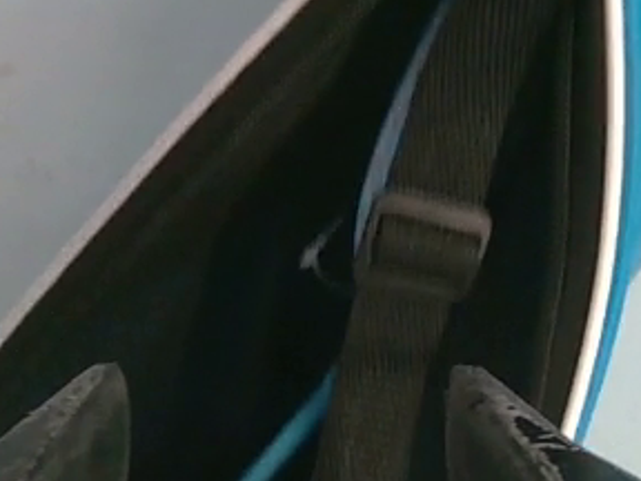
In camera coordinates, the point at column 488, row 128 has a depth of 7.0 inches.
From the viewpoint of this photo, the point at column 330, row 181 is 7.6 inches away.
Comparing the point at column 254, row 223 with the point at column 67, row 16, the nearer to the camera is the point at column 254, row 223.
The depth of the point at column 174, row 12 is 16.3 inches.
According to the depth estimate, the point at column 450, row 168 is 7.0 inches from the camera.
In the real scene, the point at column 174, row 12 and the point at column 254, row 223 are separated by 9.6 inches, point to point.
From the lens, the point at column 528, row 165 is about 7.1 inches away.
